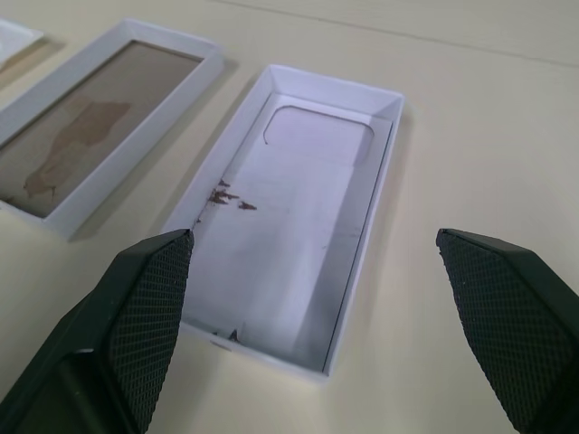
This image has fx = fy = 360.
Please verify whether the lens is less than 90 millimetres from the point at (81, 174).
No.
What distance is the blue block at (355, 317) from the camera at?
This photo doesn't show any blue block.
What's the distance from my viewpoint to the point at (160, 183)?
210 millimetres.
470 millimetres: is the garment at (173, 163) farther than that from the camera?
I don't see the garment anywhere in the frame.
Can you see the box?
Yes.
